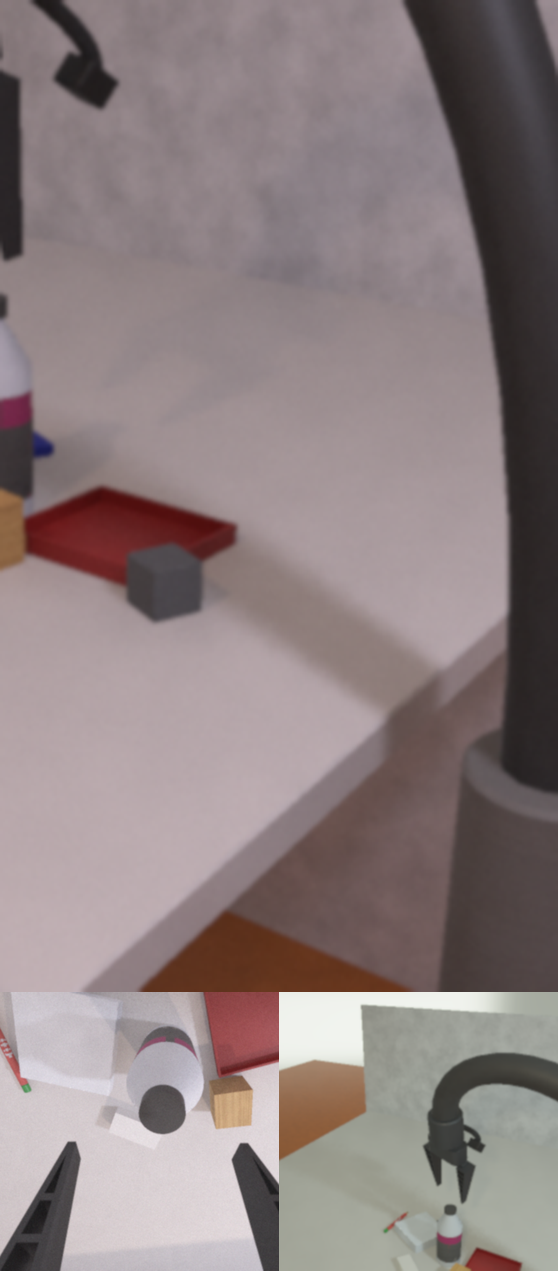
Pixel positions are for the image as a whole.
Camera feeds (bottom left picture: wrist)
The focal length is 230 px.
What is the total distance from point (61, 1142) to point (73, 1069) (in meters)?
0.143

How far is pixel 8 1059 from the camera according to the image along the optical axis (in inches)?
11.59

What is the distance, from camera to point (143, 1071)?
0.546ft

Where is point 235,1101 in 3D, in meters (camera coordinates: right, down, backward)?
(0.105, -0.033, -0.252)

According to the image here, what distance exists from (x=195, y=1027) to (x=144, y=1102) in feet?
0.536

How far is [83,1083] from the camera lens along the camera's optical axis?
0.927 ft

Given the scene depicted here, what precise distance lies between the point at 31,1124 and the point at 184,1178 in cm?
26.0

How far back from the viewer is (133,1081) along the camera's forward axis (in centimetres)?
17.5

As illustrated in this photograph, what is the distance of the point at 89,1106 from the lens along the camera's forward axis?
330 millimetres

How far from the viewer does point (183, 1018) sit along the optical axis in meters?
0.255

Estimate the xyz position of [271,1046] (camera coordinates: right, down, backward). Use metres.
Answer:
(0.147, -0.095, -0.257)

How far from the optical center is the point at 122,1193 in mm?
420

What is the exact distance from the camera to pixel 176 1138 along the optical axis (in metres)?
0.342

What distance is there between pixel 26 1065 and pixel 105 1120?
124 mm

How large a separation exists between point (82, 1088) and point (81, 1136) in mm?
97

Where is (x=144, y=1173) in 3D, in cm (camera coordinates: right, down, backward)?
(0.9, 7.0, -38.7)

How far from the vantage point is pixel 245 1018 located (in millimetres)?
245
